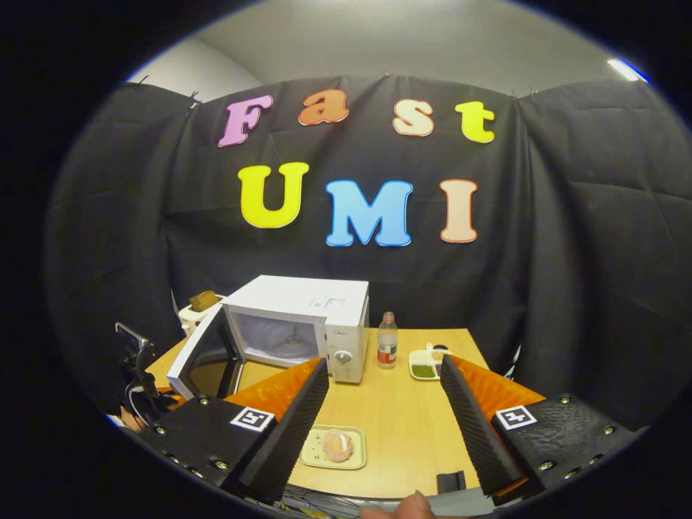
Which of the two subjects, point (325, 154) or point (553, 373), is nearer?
point (553, 373)

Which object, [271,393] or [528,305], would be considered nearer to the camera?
[271,393]

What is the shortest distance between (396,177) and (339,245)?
0.383 m

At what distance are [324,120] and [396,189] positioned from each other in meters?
0.484

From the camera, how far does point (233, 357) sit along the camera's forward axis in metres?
0.589

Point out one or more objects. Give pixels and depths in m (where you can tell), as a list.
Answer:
- table (397, 410): 0.439 m
- pale round bun (336, 444)

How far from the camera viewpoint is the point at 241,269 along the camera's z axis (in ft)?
3.241

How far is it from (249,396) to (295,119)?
110.1 centimetres

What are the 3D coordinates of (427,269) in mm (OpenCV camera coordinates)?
(330, 48, 902)

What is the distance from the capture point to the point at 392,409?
1.471 ft

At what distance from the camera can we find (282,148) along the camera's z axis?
86.9 centimetres

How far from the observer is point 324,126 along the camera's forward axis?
0.837 meters

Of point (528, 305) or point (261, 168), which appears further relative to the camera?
point (261, 168)

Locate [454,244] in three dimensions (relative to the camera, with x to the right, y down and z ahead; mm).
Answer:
(442, -75, 872)

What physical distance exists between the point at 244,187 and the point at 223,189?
12.6 centimetres

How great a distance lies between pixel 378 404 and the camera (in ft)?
1.550

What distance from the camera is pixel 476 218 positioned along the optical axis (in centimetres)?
84.2

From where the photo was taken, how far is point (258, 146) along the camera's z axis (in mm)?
874
